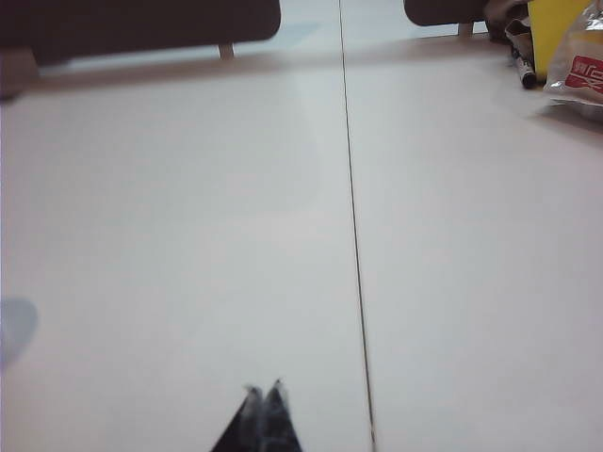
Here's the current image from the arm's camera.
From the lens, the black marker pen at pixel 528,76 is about 516 millimetres away.
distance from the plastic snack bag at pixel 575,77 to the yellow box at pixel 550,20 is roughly 134 millimetres
